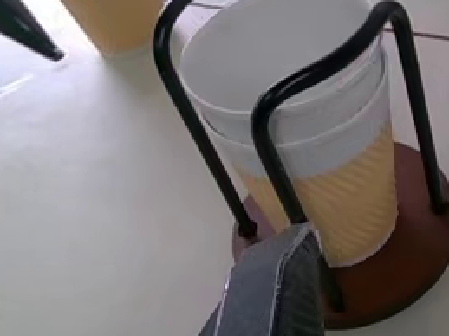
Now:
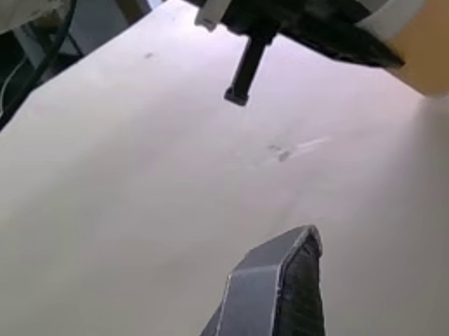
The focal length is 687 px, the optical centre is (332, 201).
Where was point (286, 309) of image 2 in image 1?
on the gripper
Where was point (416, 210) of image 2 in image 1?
[116, 122]
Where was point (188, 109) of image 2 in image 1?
out of view
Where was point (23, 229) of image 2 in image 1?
out of view
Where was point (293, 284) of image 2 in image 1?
on the gripper
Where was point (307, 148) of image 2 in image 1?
[10, 88]
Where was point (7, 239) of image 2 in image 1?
out of view
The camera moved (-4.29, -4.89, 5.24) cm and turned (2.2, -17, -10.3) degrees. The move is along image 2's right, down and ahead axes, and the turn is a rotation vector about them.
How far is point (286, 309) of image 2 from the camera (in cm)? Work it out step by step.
In image 1: it moves with the camera, so can't triangulate
Depth by eye ≈ 7.9 cm
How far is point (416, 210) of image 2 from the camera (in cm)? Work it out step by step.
In image 1: (116, 122)
Lens distortion: small
Without the rotation = (116, 122) rotated by (-2.2, 17, 10.3) degrees = (340, 134)
Shift in x = 340 - 416 = -76 px
Pixels from centre = 340 - 332 = 8 px
Depth = (focal length * move right - pixels from centre * move ahead) / shift = (687 * (-4.29) - 8 * 5.24) / (-76) = (-2947.23 - 41.92) / (-76) = -2989.15 / (-76) = 39.3 cm
